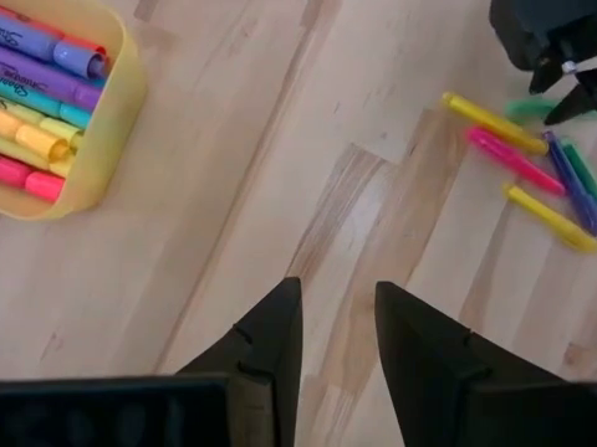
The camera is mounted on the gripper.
Work out how much farther pixel (567, 176) lies from the camera than pixel (474, 349) does. -> 228 mm
